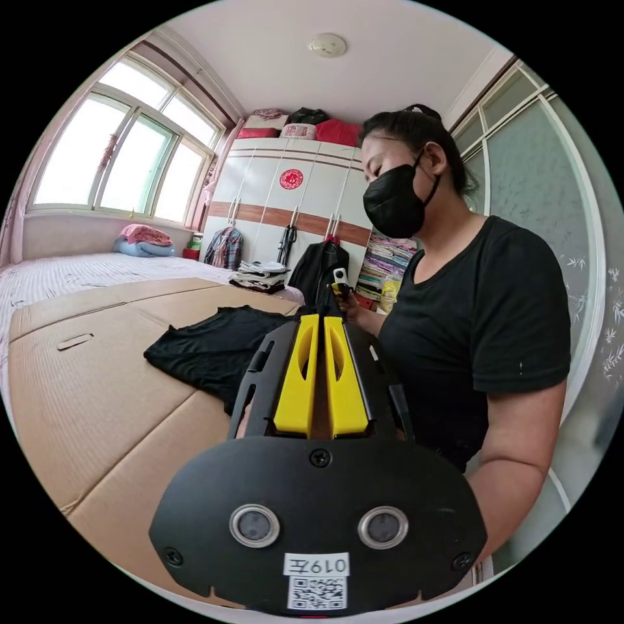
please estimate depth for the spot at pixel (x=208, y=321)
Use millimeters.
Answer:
Approximately 513 mm.
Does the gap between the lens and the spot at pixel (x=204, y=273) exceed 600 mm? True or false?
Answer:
True.
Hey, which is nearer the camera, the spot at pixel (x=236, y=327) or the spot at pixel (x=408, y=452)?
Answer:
The spot at pixel (x=408, y=452).
